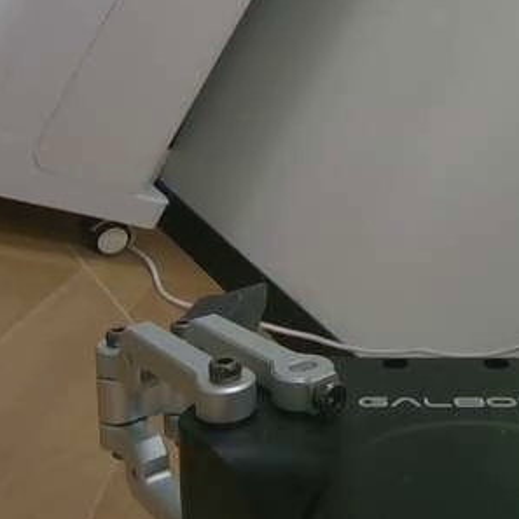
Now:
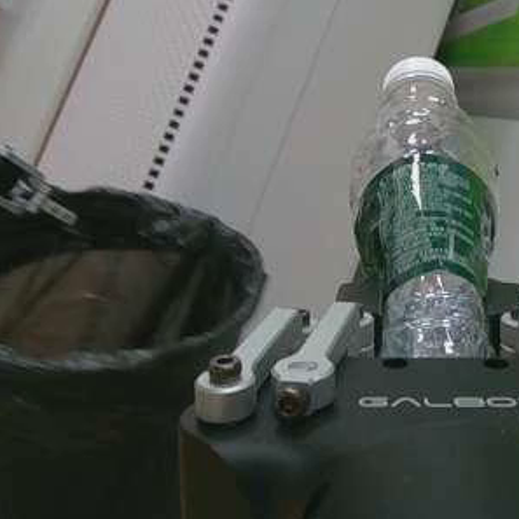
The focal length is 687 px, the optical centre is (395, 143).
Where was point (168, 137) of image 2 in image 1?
out of view
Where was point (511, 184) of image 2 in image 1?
out of view
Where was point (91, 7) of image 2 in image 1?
out of view
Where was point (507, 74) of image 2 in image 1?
out of view
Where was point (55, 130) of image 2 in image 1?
out of view
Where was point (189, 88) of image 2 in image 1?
out of view
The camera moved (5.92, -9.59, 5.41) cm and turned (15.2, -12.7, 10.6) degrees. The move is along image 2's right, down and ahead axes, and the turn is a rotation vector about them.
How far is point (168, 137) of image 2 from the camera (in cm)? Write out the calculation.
Same point in image 1: out of view, so can't triangulate
Depth ≈ 73.3 cm
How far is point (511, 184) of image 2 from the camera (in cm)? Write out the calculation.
Same point in image 1: out of view, so can't triangulate
Depth ≈ 99.3 cm
